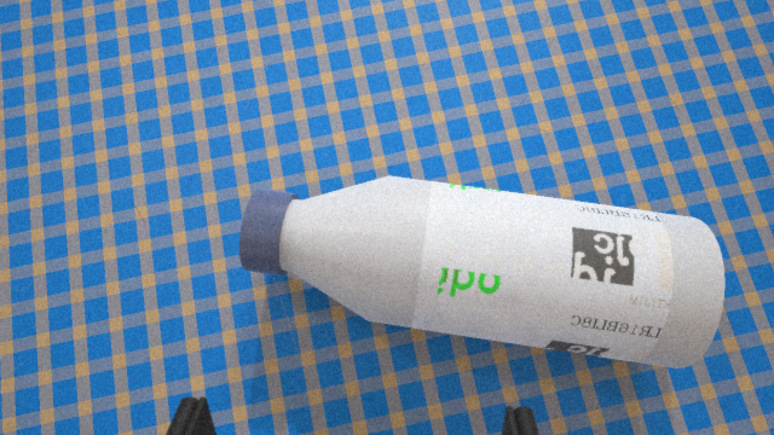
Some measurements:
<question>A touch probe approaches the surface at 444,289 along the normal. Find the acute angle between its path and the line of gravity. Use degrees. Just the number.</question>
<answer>32</answer>
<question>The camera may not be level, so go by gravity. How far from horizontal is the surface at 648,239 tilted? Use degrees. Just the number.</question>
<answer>24</answer>
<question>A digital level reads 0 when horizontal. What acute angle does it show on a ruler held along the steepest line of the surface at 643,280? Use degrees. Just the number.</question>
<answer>6</answer>
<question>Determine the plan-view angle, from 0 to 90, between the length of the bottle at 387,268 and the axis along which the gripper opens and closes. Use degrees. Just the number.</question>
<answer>7</answer>
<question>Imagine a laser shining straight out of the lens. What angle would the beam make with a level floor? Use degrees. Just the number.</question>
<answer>76</answer>
